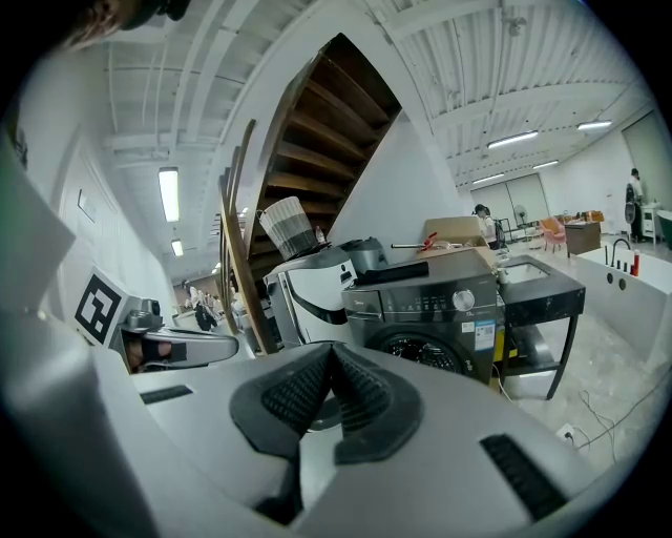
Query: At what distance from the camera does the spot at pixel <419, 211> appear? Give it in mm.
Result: Estimated at 1693 mm.
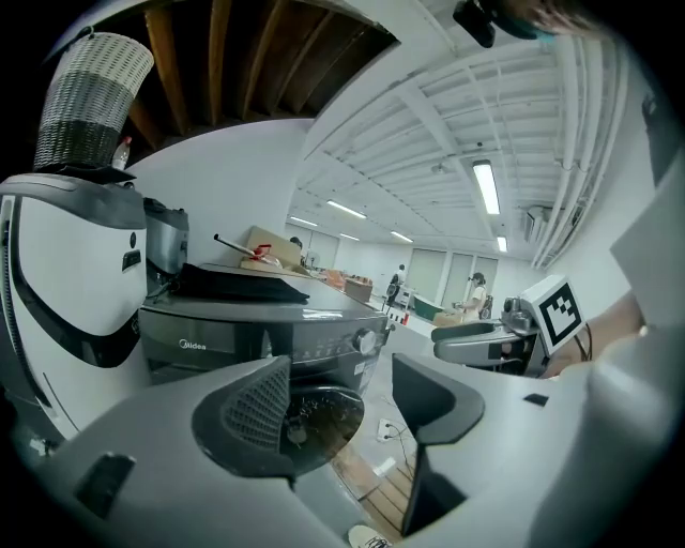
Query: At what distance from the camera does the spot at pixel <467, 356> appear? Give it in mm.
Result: Estimated at 147 mm.
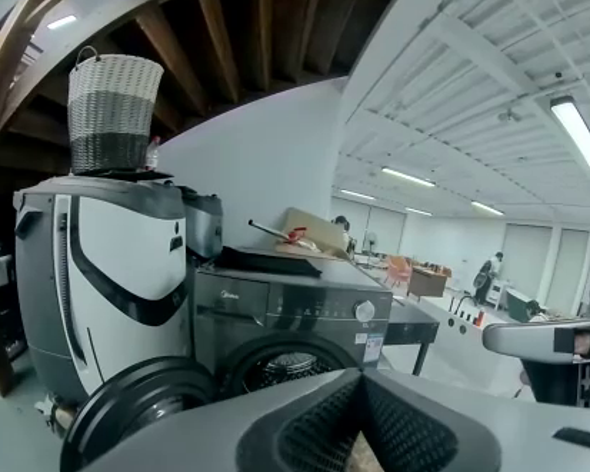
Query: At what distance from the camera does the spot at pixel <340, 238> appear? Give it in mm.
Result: Estimated at 2021 mm.
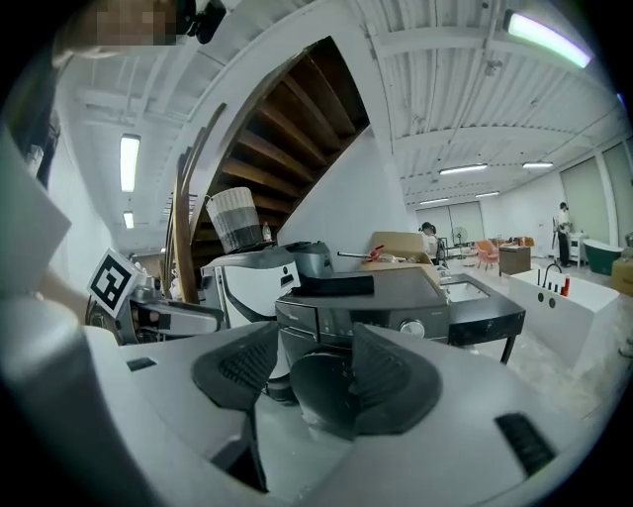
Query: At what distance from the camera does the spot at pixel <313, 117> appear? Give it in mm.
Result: Estimated at 1142 mm.
